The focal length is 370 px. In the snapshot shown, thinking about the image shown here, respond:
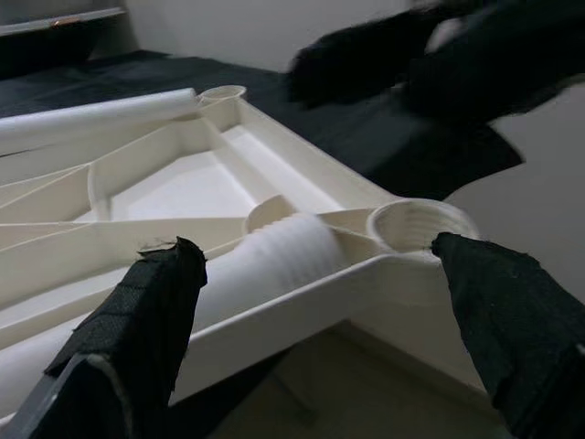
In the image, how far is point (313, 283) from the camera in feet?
0.551

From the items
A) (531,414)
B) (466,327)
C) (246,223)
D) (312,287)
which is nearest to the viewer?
(531,414)

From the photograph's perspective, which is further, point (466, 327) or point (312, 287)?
point (312, 287)

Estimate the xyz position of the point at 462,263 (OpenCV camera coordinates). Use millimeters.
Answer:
(42, 11, 91)

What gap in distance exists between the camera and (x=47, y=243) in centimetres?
22.4

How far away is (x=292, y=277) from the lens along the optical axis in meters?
0.172

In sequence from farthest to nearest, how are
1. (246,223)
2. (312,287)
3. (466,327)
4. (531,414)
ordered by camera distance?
1. (246,223)
2. (312,287)
3. (466,327)
4. (531,414)

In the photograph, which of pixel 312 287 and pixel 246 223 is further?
pixel 246 223

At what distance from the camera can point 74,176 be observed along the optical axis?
31.6 cm

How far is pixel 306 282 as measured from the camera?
0.173 metres

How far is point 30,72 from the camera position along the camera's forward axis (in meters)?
0.884

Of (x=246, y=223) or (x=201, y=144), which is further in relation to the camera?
(x=201, y=144)

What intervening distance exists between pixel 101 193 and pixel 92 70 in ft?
2.329

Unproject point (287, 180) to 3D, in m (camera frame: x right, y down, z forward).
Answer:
(-0.003, -0.033, 0.316)

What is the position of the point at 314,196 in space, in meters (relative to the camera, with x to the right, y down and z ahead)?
(0.019, -0.018, 0.292)

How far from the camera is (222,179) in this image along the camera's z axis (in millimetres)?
335

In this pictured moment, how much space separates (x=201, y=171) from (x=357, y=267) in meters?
0.227

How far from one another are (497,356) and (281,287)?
107mm

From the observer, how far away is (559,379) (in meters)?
0.060

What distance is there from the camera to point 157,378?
2.84 inches

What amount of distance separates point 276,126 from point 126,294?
294 millimetres

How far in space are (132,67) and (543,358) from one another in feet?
3.180
